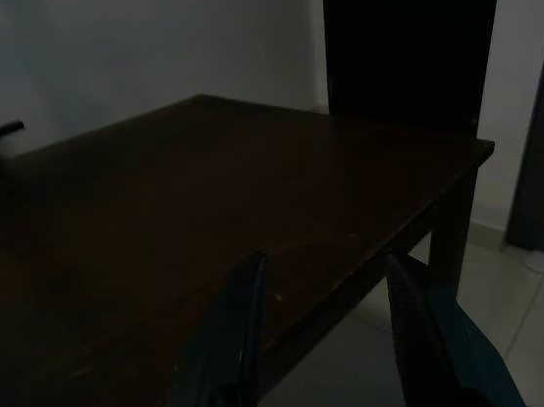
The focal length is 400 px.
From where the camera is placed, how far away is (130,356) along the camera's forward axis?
27.4 cm

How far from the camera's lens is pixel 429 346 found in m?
0.074

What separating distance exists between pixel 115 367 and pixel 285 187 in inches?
10.23

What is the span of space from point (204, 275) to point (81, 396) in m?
0.124

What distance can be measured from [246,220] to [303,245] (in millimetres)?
76

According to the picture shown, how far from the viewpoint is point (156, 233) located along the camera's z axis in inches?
16.08

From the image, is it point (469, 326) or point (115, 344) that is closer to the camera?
point (469, 326)

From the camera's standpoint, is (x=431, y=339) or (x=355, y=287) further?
(x=355, y=287)

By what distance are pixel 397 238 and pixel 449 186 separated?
0.358 feet

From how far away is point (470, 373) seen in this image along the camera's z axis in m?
0.066

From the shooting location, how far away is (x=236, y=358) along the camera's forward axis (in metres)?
0.070

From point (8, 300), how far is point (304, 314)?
0.257 m

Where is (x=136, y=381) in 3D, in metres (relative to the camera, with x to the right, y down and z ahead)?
(-0.086, 0.113, 0.256)

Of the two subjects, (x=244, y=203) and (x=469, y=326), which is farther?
(x=244, y=203)

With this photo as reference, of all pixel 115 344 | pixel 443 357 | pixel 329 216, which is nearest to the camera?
pixel 443 357

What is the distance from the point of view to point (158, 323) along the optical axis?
0.298m

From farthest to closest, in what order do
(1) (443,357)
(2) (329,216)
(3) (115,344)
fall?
1. (2) (329,216)
2. (3) (115,344)
3. (1) (443,357)

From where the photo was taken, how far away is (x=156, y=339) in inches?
11.20

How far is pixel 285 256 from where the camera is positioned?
0.351 meters

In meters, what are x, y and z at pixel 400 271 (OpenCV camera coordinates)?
(0.030, 0.016, 0.094)

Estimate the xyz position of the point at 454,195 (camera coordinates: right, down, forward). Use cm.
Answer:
(20.3, -0.9, 44.1)

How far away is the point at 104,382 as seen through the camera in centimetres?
25.8

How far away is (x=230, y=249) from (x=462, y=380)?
1.027 ft
